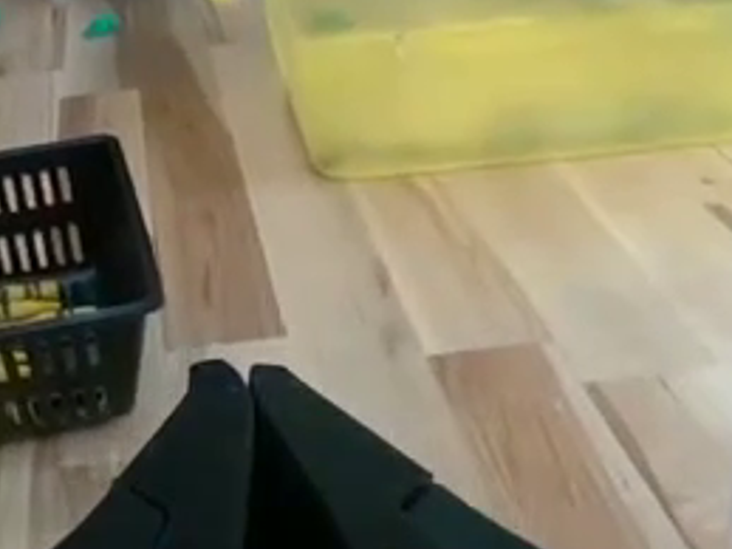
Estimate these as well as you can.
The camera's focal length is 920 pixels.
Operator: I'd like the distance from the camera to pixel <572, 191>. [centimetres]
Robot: Roughly 41.1 centimetres.
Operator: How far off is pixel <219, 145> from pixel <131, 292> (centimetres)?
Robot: Roughly 17.5 centimetres.
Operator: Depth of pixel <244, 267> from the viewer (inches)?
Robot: Roughly 14.2 inches.
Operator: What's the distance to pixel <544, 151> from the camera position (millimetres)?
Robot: Roughly 427 millimetres.
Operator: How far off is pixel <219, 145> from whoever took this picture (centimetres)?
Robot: Roughly 44.3 centimetres.
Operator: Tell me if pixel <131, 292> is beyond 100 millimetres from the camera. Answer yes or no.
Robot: Yes.
